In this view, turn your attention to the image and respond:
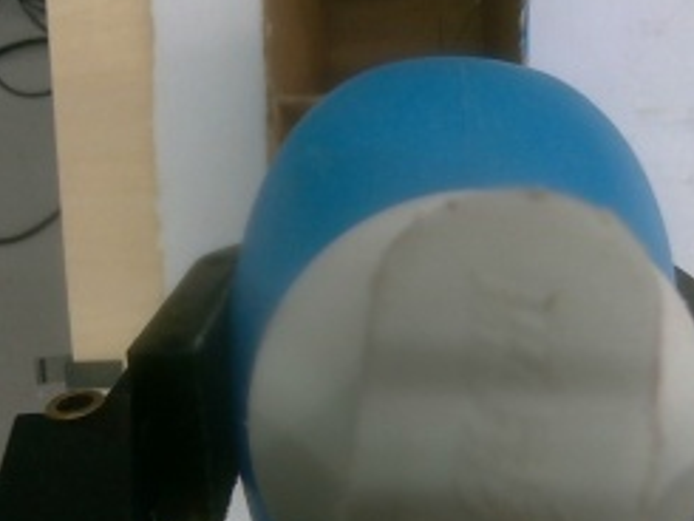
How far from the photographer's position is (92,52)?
42.0cm

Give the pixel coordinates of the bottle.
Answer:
(446, 182)

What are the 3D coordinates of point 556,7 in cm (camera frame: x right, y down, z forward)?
(13.0, -15.7, 37.5)

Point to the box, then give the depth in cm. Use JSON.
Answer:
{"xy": [392, 12], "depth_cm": 38.0}

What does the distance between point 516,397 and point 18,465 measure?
5.2 centimetres

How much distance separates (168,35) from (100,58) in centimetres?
5.3

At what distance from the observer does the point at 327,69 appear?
0.372 metres

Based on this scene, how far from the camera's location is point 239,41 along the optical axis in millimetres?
398

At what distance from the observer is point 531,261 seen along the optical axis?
6.2 cm

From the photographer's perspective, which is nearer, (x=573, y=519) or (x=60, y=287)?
(x=573, y=519)

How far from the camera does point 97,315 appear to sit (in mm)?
429

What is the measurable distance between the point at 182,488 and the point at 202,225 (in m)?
0.337

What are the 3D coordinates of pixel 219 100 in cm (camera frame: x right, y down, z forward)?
(-8.2, -10.4, 40.0)

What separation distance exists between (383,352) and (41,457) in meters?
0.038

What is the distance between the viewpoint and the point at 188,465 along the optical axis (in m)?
0.079

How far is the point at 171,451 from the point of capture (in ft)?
0.259

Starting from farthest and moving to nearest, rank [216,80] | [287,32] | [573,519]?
[216,80]
[287,32]
[573,519]

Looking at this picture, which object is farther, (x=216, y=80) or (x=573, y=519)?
(x=216, y=80)

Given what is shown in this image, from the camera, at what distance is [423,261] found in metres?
0.063
